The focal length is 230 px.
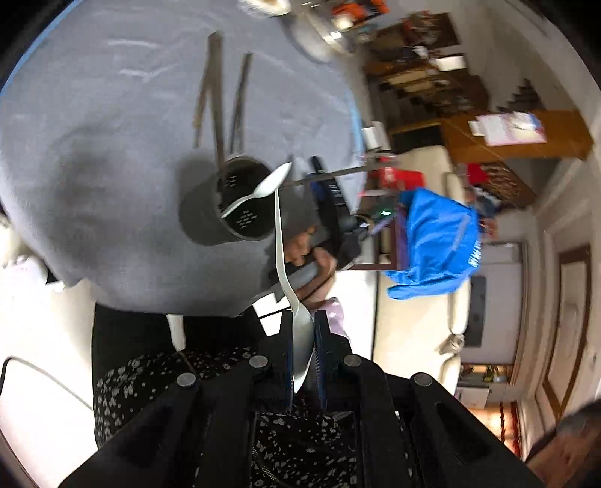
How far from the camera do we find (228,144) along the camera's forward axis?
0.950 feet

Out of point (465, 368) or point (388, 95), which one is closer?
point (388, 95)

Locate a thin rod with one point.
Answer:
(331, 174)

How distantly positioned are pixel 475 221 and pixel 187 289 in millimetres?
1695

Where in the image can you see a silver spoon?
(279, 243)

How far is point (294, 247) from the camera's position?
1.009 ft

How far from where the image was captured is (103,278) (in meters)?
0.172

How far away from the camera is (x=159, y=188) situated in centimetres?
22.1

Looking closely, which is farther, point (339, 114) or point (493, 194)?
point (493, 194)

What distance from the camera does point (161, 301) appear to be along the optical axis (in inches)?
8.74

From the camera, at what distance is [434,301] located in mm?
1508

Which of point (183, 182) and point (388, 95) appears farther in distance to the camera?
point (388, 95)

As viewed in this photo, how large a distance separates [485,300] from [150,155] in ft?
18.280

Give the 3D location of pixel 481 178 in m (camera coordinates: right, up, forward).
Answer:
(2.713, 1.174, 2.498)

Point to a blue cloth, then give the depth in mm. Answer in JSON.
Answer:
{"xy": [436, 240], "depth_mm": 1361}

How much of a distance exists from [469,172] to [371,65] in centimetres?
209.4

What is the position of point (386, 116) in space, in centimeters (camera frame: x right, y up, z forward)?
(106.3, 173.6, 231.2)

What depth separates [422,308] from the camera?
1569 millimetres

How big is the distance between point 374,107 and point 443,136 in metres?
1.033

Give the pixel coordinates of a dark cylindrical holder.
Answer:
[210,214]

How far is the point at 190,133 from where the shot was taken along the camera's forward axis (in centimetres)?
24.4

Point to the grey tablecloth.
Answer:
[113, 149]
